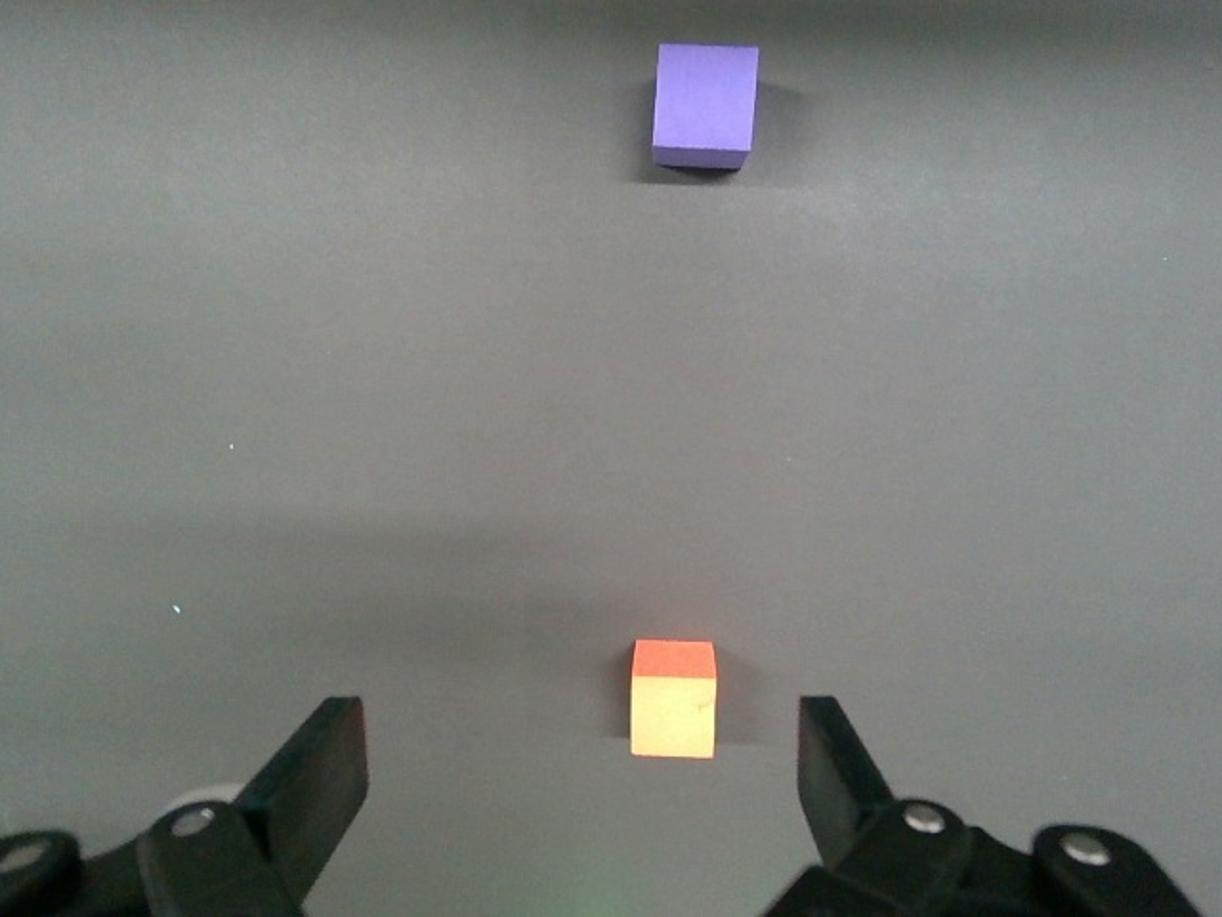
How far back from the lens is the purple block? Approximately 44.8 centimetres
How wide is the purple block, for grasping purposes? Approximately 6.0 centimetres
